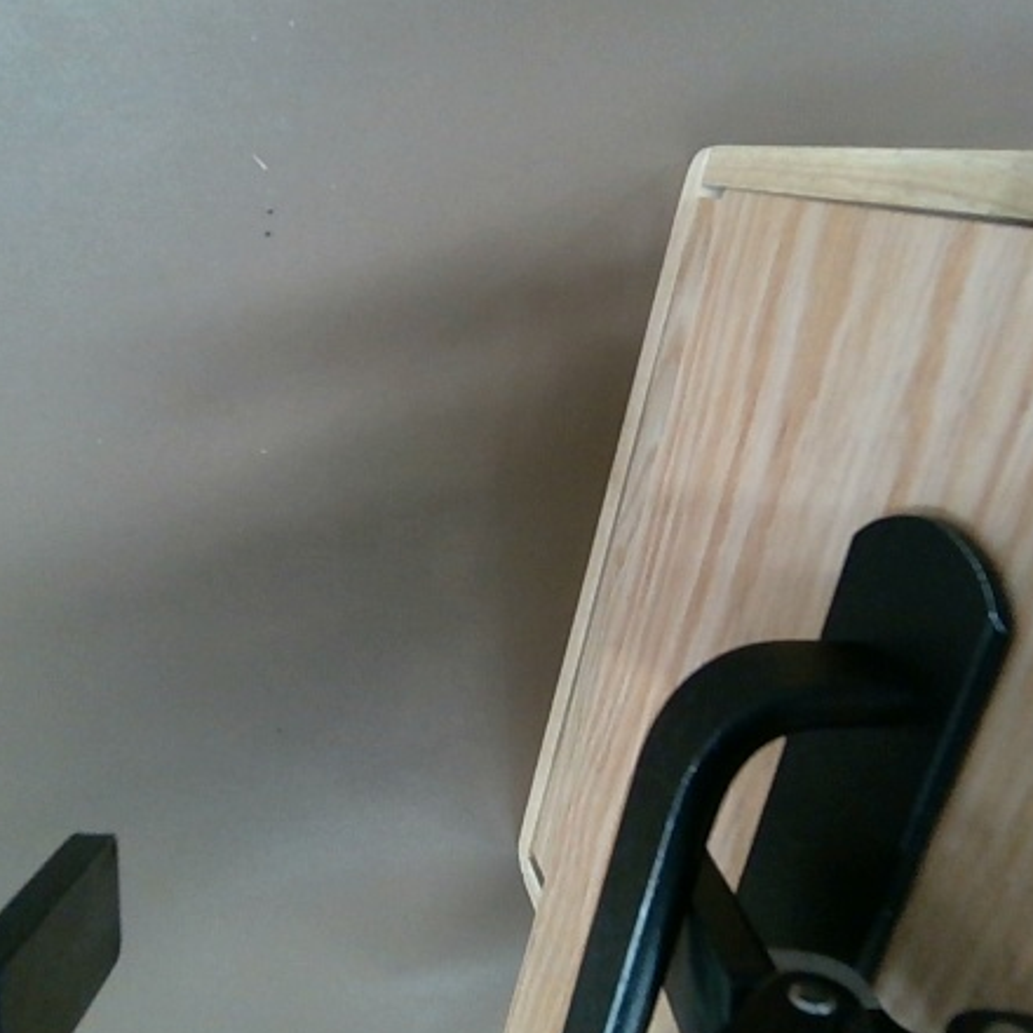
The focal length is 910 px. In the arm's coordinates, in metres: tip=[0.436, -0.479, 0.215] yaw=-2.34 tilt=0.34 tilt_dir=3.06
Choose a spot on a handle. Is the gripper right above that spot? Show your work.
Handle: pixel (700, 808)
Spot straight below the gripper: (288, 434)
Gap right in the image ≈ 0.042 m
Gap up in the image ≈ 0.023 m, ignoring height (the point only appears below the landing spot because of the viewpoint)
Image right, in the arm's axes = (cos(yaw), sin(yaw)) = (cos(-2.34), sin(-2.34)) = (-0.696, -0.718)
Image up, in the arm's axes = (-sin(yaw), cos(yaw)) = (0.718, -0.696)
Move = gap right × image right + gap up × image up = 0.042 × (-0.696, -0.718) + 0.023 × (0.718, -0.696) = (-0.013, -0.046) m
New position = tip + move = (0.436, -0.479) + (-0.013, -0.046) = (0.423, -0.525) m
Distance to move = √((-0.013)² + (-0.046)²) = 0.048 m
Lined up (within 0.02 m)? 0.048 ≥ 0.02, so no
